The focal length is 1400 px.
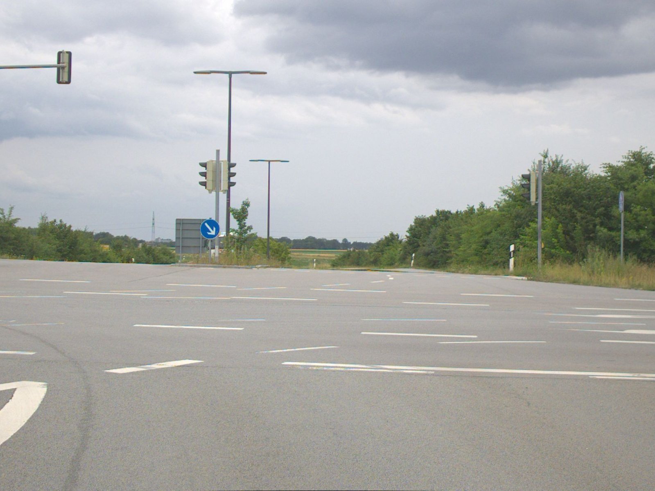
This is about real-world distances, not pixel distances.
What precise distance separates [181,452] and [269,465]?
710 millimetres

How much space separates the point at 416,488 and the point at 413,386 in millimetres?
4671

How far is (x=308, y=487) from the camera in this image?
8091mm

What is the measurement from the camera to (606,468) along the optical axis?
29.1 feet

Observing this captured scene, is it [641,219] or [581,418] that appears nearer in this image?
[581,418]

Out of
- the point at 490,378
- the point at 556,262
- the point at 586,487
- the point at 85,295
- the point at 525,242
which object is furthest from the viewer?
the point at 525,242

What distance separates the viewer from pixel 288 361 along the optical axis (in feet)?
47.2

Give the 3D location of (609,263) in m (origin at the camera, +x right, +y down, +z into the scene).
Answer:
(7.74, 0.49, 38.63)

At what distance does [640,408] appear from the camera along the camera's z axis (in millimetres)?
11652

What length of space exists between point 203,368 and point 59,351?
6.40ft

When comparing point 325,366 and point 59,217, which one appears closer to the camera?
point 325,366

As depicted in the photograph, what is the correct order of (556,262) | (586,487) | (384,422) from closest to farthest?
(586,487) < (384,422) < (556,262)

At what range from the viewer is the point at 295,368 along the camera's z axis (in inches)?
543

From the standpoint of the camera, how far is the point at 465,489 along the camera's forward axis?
26.5 ft

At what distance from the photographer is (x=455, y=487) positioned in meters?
8.17

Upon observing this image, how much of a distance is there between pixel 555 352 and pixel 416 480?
8.24 metres

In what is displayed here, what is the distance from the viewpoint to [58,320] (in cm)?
1829

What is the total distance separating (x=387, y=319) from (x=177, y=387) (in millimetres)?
8296

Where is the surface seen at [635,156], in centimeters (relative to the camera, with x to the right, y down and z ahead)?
(1105, -318, 5049)

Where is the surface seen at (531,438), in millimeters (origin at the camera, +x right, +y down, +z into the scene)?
(1451, 1361, 9976)

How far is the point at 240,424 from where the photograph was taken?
10.3 metres

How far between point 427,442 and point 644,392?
377 cm
